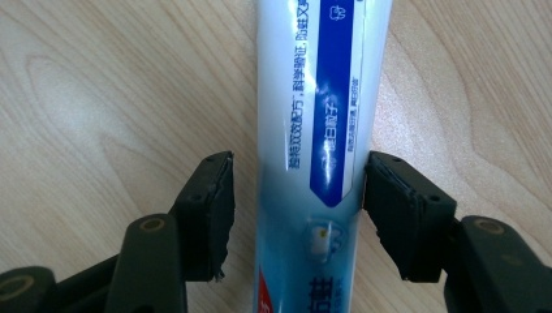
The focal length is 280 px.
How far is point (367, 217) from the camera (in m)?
0.127
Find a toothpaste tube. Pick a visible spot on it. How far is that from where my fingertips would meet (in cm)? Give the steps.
Where the fingertips would meet: at (297, 172), depth ≈ 11.2 cm
Toothpaste tube: at (313, 131), depth ≈ 7.8 cm
Forward = object depth - fingertip depth = 7.8 - 11.2 = -3.4 cm
Right of the fingertips ≈ 0.1 cm
Down from the fingertips ≈ -1.3 cm
Total distance = sqrt(forward^2 + right^2 + down^2) = sqrt((-3.4)^2 + 0.1^2 + (-1.3)^2) = 3.6 cm
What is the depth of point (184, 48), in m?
0.116
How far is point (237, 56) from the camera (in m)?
0.116
